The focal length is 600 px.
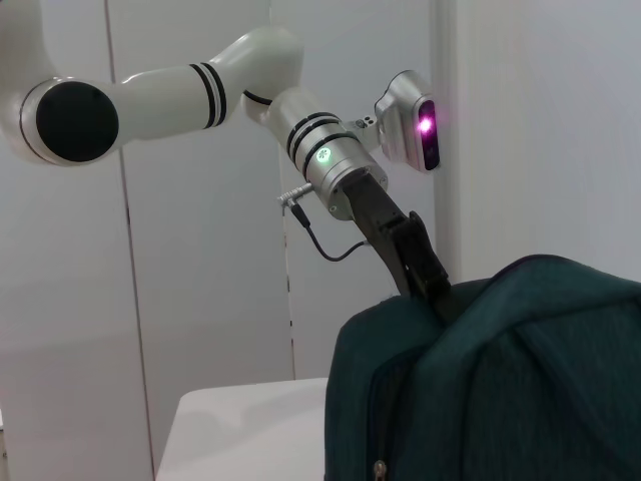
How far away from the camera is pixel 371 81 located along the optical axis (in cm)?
141.7

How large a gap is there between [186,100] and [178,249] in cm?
115.6

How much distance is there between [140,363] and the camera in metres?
1.715

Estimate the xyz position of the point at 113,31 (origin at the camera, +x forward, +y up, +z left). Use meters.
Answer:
(1.445, 0.498, 0.504)

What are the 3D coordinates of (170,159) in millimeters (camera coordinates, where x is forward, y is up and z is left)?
(1592, 216, 409)

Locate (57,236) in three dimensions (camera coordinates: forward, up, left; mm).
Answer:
(1636, 15, 721)

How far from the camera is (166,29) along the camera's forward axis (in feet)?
4.731

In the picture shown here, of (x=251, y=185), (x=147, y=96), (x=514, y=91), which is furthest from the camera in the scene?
(x=251, y=185)

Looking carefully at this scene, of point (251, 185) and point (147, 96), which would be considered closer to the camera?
point (147, 96)

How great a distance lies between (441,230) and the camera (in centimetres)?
145.3

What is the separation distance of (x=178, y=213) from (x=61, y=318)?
0.440m

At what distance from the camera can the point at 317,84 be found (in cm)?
142.3

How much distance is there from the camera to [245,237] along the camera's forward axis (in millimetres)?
1645

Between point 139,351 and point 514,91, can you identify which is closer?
point 514,91

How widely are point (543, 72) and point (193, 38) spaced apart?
874 mm

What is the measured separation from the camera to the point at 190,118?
1.799 ft

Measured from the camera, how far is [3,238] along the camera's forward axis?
5.366 feet

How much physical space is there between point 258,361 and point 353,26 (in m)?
0.929

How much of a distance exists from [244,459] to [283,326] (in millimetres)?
1093

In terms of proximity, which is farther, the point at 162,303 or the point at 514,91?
the point at 162,303

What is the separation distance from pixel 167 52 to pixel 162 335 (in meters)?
0.758

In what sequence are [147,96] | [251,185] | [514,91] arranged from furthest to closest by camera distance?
[251,185] → [514,91] → [147,96]

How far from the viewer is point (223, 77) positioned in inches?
22.40
